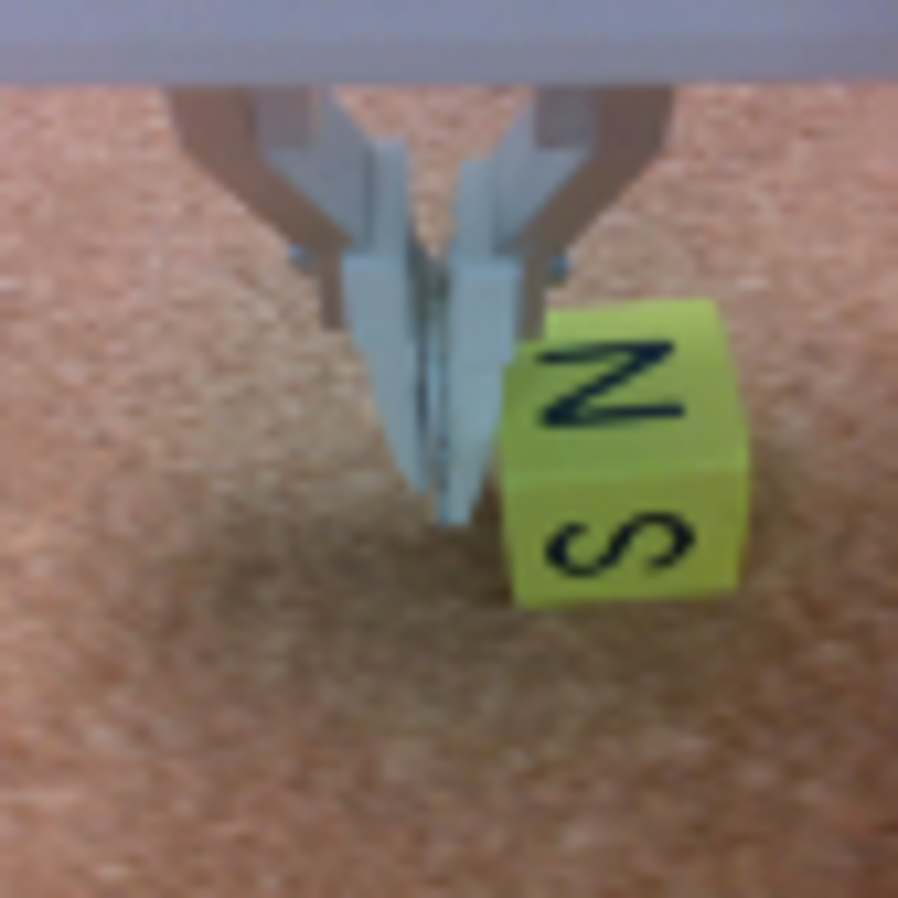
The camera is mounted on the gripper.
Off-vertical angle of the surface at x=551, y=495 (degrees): 1
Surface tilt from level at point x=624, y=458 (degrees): 7
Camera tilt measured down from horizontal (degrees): 49
